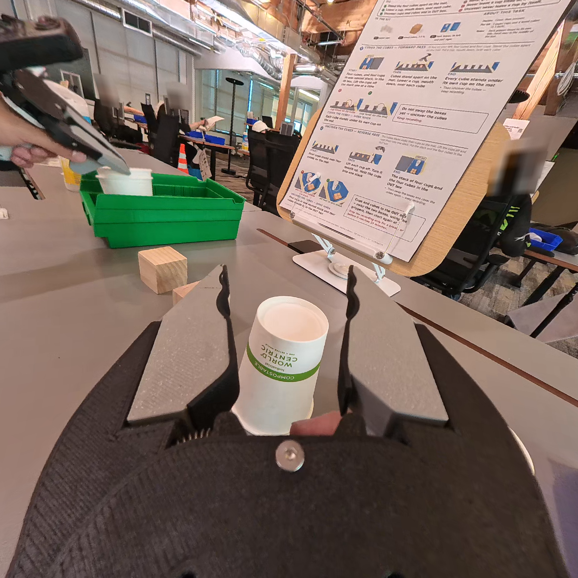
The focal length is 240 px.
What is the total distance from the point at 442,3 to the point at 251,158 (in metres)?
2.94

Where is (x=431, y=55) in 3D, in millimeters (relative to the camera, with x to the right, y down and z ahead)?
(224, -367, 381)

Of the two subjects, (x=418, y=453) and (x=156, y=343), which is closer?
(x=418, y=453)

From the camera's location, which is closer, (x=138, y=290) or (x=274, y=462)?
(x=274, y=462)

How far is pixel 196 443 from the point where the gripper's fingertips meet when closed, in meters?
0.11

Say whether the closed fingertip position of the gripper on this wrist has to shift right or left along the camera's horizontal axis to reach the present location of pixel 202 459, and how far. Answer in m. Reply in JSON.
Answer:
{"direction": "left", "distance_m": 0.017}

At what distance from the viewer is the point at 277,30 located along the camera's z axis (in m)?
4.56

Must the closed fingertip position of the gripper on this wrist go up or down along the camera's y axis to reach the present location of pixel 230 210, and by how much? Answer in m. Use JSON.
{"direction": "up", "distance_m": 0.165}

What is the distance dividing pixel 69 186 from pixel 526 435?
3.484 feet

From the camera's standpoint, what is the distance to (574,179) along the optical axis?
493.0cm

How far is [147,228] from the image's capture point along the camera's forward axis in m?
0.47

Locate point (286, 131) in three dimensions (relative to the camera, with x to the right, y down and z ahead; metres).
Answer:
(-0.027, -1.464, 2.257)

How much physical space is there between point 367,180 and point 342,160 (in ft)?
0.22

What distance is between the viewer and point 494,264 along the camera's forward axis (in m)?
1.52

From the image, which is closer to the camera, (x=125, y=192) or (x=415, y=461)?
(x=415, y=461)

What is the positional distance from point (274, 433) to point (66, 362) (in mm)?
221

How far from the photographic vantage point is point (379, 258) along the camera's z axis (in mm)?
382

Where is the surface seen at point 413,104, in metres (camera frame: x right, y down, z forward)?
(0.197, -0.293, 0.385)

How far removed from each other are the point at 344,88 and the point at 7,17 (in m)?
0.45

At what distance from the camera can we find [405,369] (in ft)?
0.24

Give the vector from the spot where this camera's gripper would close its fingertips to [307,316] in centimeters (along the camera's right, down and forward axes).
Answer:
(1.7, 3.8, 6.2)

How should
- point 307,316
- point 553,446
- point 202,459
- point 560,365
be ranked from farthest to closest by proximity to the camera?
point 560,365, point 553,446, point 307,316, point 202,459

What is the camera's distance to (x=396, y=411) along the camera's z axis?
62 mm

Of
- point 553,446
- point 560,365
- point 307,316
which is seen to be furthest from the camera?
point 560,365

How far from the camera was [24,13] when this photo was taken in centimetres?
445.2

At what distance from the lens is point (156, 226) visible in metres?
0.48

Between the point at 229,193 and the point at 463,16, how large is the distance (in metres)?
0.51
